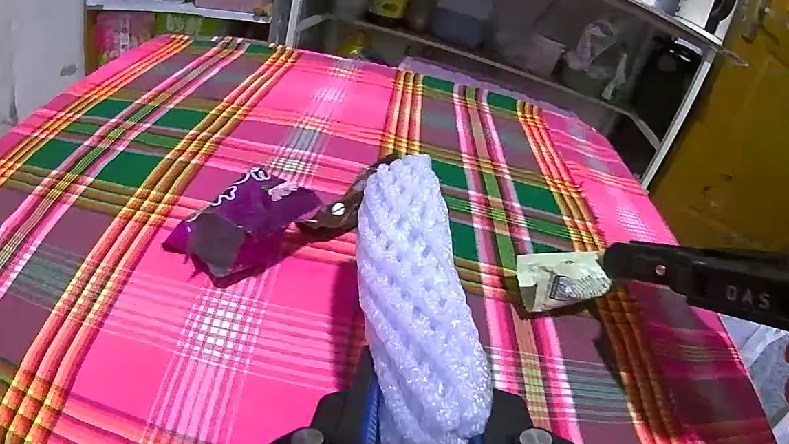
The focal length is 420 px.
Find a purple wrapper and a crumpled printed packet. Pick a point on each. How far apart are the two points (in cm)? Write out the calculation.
Purple wrapper: at (247, 228), depth ≈ 16.2 cm
Crumpled printed packet: at (556, 283), depth ≈ 20.7 cm
Difference across the image ≈ 14.2 cm
Depth difference = 20.7 - 16.2 = 4.5 cm
Total distance = √(difference across the image² + depth difference²) = √(14.2² + 4.5²) = 14.9 cm
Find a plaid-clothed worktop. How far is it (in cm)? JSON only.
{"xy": [85, 317], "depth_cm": 14.2}
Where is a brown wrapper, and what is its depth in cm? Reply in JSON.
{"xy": [336, 214], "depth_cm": 21.8}
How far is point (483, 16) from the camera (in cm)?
109.1
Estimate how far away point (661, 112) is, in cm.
108.3
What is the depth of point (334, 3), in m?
1.093
